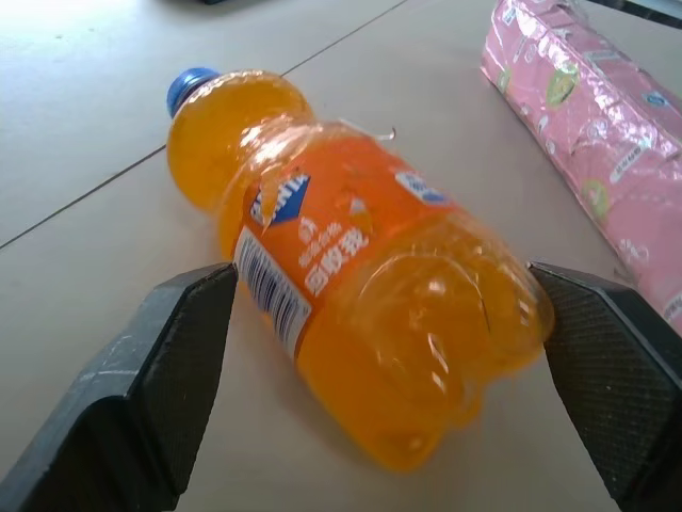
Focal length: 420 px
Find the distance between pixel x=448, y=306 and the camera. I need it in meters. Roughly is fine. Approx. 0.08 m
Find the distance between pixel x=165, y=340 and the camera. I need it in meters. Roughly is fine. Approx. 0.06 m
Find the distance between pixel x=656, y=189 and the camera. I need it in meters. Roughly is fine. Approx. 0.17 m
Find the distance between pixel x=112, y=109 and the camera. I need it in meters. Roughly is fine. Approx. 0.22 m
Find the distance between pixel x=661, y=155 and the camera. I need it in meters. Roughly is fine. Approx. 0.17 m
